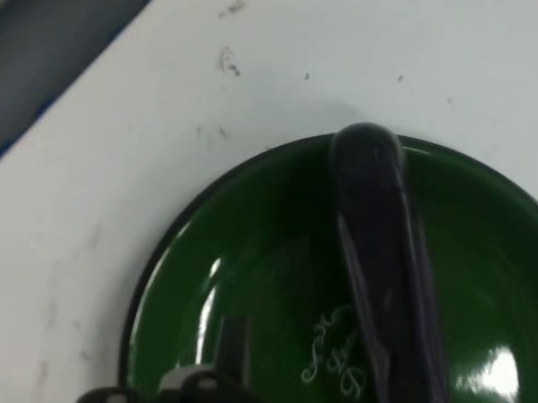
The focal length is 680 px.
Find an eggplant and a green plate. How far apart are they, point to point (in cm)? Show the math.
Eggplant: pixel (381, 262), depth ~ 29.6 cm
Green plate: pixel (256, 272), depth ~ 33.7 cm
Offset in the image plane ~ 5.7 cm
Depth offset = 33.7 - 29.6 = 4.1 cm
Straight-line distance = sqrt(offset in the image plane**2 + depth offset**2) = sqrt(5.7**2 + 4.1**2) = 7.0 cm
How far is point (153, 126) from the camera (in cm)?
36.7
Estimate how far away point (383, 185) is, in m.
0.300
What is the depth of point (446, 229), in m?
0.347
